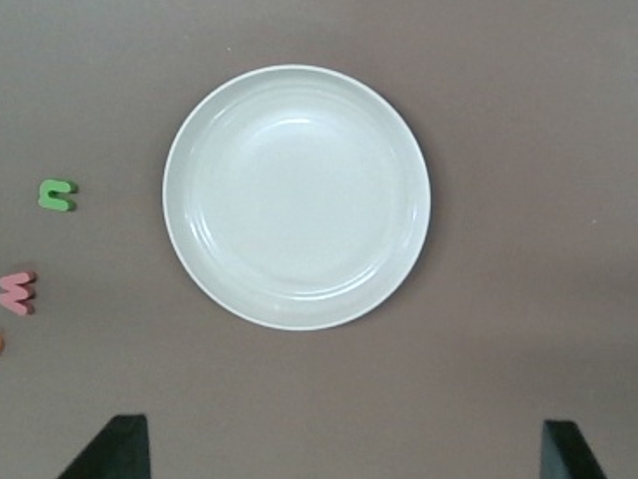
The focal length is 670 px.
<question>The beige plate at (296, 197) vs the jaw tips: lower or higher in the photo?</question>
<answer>Higher.</answer>
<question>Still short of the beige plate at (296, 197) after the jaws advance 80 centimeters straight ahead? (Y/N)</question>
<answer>N.</answer>
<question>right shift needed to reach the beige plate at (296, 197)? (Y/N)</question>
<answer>N.</answer>
